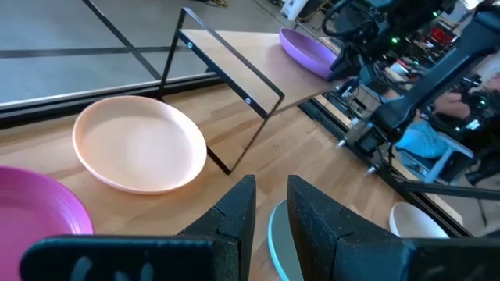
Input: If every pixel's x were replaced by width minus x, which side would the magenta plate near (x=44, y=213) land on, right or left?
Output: right
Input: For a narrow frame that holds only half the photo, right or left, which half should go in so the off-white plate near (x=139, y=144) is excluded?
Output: right
